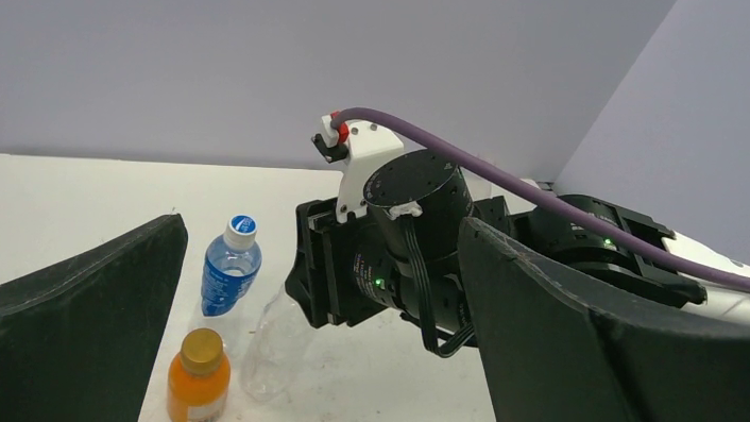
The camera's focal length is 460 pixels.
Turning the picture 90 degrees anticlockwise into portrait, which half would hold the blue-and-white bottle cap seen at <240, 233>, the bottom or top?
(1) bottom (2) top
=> (1)
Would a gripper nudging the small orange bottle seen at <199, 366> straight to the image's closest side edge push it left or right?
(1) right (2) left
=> (2)
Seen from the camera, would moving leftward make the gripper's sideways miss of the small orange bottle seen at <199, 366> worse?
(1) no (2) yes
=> (1)
